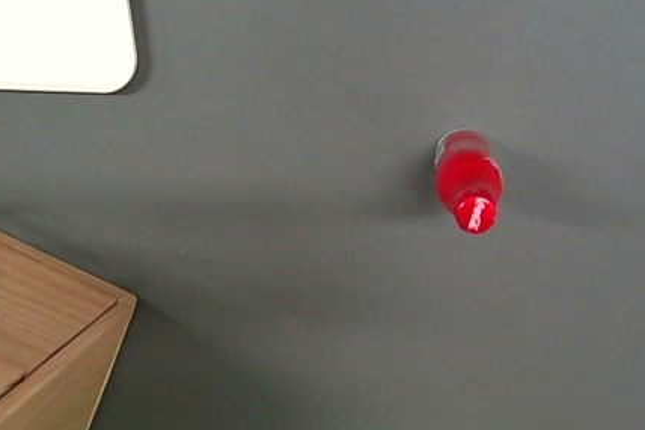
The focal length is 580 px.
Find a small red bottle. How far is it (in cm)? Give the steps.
Position in the image: (469, 175)
Endpoints: (436, 184), (502, 179)
Size in pixels = √((502 - 436)² + (184 - 179)²) = 66 px
Physical size ≈ 5.0 cm
Distance from the camera = focal length · physical size / size in pixels = 580 · 5.0 / 66 = 43.9 cm
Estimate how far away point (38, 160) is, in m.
0.573
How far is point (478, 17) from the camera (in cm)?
50.6
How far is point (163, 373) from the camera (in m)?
0.666
